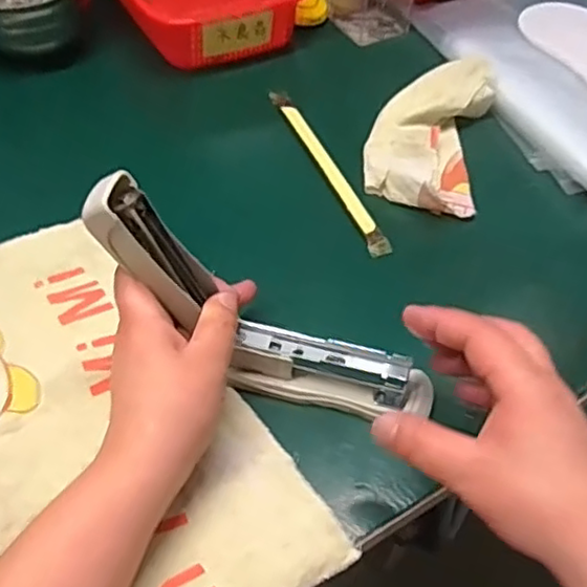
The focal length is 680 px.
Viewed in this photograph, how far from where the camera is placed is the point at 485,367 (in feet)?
1.041

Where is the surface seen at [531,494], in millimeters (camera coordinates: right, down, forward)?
(100, 86, 283)

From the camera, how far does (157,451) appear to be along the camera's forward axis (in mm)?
307

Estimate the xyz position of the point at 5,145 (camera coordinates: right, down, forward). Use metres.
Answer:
(-0.279, -0.139, 0.672)

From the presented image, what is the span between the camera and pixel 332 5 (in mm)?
698

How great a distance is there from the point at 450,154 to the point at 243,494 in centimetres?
33.2

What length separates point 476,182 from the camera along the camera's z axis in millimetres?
539

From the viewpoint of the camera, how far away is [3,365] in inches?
15.68

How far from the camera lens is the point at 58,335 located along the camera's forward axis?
0.421m

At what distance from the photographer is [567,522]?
0.273 meters

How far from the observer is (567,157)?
1.784 feet

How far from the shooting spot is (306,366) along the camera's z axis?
15.08 inches

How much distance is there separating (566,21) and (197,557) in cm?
60.9

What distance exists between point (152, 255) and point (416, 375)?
0.164 metres

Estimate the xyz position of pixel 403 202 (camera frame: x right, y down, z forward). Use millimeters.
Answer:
(80, -63, 514)

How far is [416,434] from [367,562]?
0.677m

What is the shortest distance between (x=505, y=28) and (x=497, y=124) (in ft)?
0.438
